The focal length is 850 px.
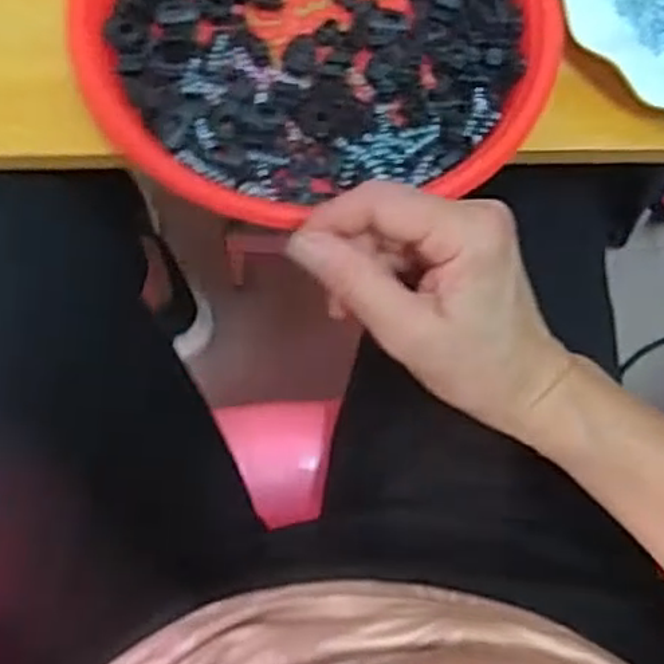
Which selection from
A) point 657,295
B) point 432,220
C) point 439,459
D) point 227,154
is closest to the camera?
point 432,220

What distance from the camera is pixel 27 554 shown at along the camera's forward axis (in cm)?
46.5

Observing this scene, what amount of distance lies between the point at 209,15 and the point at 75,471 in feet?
0.863

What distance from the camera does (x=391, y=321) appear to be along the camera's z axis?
1.106 feet

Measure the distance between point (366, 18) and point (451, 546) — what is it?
0.282 meters

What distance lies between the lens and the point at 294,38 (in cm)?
43.9

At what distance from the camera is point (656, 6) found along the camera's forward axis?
46.5 centimetres

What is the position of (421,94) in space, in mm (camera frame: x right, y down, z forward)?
(45, -120, 429)

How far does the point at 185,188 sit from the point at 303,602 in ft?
0.622

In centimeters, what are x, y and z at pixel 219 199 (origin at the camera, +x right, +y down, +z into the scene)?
(-5.2, -6.1, 38.8)

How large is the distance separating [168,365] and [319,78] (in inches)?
7.73

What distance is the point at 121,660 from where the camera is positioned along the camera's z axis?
1.177ft

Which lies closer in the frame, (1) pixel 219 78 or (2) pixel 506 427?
(2) pixel 506 427

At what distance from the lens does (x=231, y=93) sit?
422mm

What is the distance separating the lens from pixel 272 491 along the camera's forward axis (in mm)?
555

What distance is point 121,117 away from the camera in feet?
1.320

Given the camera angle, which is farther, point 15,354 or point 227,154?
point 15,354

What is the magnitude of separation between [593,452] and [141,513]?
10.86 inches

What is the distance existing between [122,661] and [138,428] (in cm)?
17.2

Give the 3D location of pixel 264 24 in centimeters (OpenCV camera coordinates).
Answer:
(-3.5, -16.0, 44.0)

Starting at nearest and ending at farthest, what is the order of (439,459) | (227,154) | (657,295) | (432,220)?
1. (432,220)
2. (227,154)
3. (439,459)
4. (657,295)

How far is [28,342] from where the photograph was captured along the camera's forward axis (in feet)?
1.557
